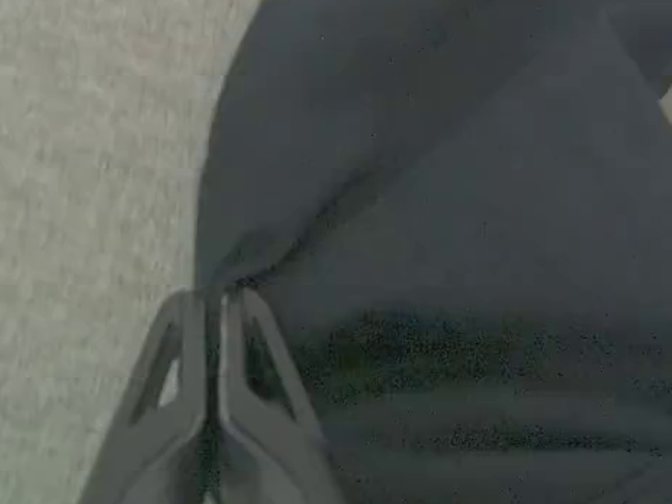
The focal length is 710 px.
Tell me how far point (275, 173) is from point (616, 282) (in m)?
0.064

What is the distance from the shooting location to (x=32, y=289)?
118mm

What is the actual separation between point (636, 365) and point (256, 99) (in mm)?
83

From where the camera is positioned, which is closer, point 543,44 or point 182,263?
point 182,263

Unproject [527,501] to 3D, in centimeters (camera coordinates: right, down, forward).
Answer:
(3.0, 4.0, 12.2)

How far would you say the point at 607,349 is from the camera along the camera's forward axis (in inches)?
5.28

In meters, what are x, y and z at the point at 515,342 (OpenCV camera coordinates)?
(0.031, 0.016, 0.131)

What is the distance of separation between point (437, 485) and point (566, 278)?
0.044 meters

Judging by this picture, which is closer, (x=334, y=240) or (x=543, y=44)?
(x=334, y=240)

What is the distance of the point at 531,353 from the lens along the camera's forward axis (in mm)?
132

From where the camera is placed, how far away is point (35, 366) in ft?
0.374

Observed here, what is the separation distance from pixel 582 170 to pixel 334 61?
53 mm

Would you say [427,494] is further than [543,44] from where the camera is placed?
No

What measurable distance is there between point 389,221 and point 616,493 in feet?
0.190

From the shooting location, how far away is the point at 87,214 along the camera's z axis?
12.4 cm

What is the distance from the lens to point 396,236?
13.3 centimetres

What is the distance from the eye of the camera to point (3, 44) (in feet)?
0.431

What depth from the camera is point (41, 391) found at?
0.371 ft

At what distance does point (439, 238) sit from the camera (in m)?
0.135

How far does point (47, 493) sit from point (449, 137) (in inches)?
3.86

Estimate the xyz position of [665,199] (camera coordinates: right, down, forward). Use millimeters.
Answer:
(63, -10, 146)
